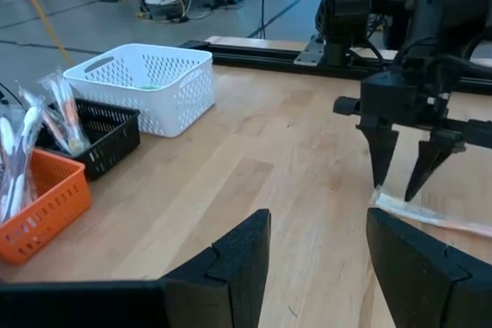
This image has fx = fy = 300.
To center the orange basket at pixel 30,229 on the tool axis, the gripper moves 10.5 inches left and 4.0 inches down.
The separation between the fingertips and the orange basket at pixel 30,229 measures 12.7 inches.
